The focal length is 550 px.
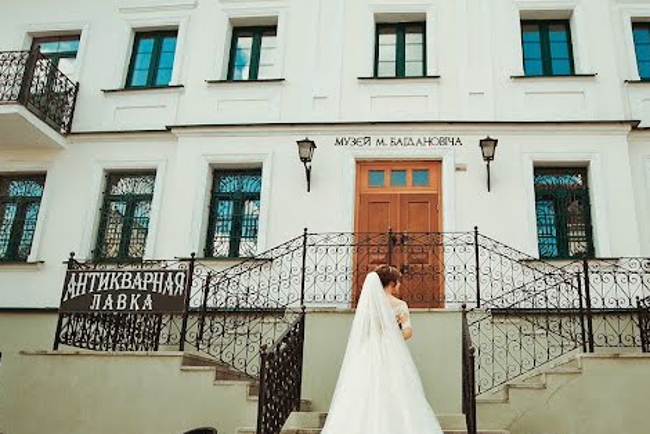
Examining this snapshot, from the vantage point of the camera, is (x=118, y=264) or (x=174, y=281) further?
(x=118, y=264)

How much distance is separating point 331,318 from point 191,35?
7.54 metres

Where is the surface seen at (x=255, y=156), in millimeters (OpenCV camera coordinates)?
(-1278, -1162, 10989)

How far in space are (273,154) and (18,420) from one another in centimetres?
582

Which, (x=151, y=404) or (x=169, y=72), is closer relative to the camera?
(x=151, y=404)

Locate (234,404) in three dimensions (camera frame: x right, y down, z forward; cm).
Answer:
(-112, 243, 729)

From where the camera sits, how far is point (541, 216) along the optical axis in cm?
977

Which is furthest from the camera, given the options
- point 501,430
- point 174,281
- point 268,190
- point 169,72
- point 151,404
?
point 169,72

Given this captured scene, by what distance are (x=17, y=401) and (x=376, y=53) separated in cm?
871

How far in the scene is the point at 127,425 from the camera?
7.51 meters

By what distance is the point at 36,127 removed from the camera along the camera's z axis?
11475mm

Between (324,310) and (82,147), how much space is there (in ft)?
22.2

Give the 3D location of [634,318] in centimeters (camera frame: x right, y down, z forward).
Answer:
(517, 170, 847)

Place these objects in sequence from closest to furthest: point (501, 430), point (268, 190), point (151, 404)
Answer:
point (501, 430) < point (151, 404) < point (268, 190)

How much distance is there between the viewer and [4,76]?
39.8ft

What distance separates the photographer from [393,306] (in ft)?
19.4

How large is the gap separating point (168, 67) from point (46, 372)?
7182mm

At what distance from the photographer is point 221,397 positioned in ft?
24.1

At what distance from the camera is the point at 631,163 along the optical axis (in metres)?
9.79

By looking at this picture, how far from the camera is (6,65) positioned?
496 inches

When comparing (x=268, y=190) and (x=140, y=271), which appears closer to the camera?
(x=140, y=271)

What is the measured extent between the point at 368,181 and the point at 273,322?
10.6ft

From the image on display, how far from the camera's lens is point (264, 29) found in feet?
40.9
